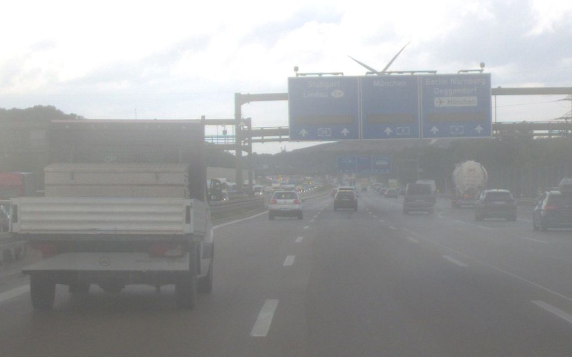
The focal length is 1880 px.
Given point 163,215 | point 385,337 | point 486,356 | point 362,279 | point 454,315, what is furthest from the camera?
point 362,279

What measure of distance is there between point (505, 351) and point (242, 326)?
11.7 feet

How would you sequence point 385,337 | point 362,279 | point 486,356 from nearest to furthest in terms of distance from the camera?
point 486,356, point 385,337, point 362,279

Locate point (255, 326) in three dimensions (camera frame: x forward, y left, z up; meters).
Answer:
(19.79, 0.32, -1.55)

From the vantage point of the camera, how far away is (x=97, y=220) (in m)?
19.9

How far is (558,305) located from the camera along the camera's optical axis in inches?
931

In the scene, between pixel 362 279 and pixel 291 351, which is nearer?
pixel 291 351

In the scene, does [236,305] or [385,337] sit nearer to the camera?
[385,337]

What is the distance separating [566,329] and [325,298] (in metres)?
5.73

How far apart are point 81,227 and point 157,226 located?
2.63ft

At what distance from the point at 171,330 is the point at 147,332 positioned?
61 centimetres

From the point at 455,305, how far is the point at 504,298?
1581 mm

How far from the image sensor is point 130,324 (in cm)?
1996

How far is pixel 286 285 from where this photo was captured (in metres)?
27.4

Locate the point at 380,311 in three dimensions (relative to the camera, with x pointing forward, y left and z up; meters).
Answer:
(22.27, -1.12, -1.56)

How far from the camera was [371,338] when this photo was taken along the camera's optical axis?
18.5 meters

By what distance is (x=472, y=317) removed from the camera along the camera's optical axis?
21347mm

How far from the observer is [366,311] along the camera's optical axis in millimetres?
22272

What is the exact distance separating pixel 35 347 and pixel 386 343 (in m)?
3.22

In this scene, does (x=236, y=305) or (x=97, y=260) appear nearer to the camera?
(x=97, y=260)

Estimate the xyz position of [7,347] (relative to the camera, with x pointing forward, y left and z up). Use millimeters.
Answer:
(17193, 2534, -1531)

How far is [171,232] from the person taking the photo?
65.2 feet

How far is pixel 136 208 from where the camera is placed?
785 inches
